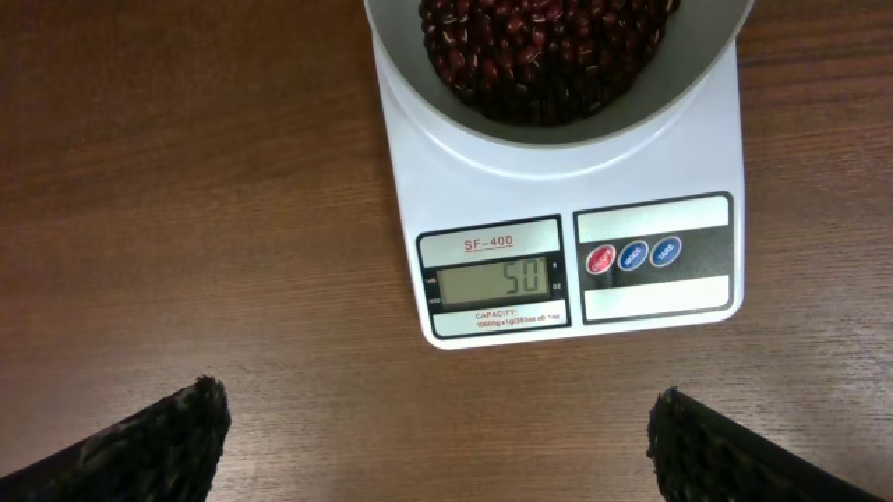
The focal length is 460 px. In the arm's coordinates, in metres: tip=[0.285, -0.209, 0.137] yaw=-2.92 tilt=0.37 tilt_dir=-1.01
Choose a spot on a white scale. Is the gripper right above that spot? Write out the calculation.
White scale: pixel (575, 243)
Going straight down, the gripper lands at: (477, 292)
Offset right in the picture ≈ 0.045 m
Offset up in the picture ≈ 0.026 m
Picture right, in the arm's axes = (cos(yaw), sin(yaw)) = (cos(-2.92), sin(-2.92)) = (-0.976, -0.220)
Picture up, in the arm's axes = (-sin(yaw), cos(yaw)) = (0.220, -0.976)
Move = offset right × picture right + offset up × picture up = 0.045 × (-0.976, -0.220) + 0.026 × (0.220, -0.976) = (-0.038, -0.035) m
Target = tip + move = (0.285, -0.209) + (-0.038, -0.035) = (0.247, -0.244) m
Distance to move = √((-0.038)² + (-0.035)²) = 0.052 m
Lined up (within 0.02 m)? 0.052 ≥ 0.02, so no
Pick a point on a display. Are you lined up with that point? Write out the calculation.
Display: pixel (507, 279)
Going straight down, the gripper lands at: (477, 292)
Offset right in the picture ≈ 0.014 m
Offset up in the picture ≈ 0.008 m
Picture right, in the arm's axes = (cos(yaw), sin(yaw)) = (cos(-2.92), sin(-2.92)) = (-0.976, -0.220)
Picture up, in the arm's axes = (-sin(yaw), cos(yaw)) = (0.220, -0.976)
Move = offset right × picture right + offset up × picture up = 0.014 × (-0.976, -0.220) + 0.008 × (0.220, -0.976) = (-0.012, -0.011) m
Target = tip + move = (0.285, -0.209) + (-0.012, -0.011) = (0.273, -0.220) m
Distance to move = √((-0.012)² + (-0.011)²) = 0.016 m
Lined up (within 0.02 m)? 0.016 < 0.02, so yes
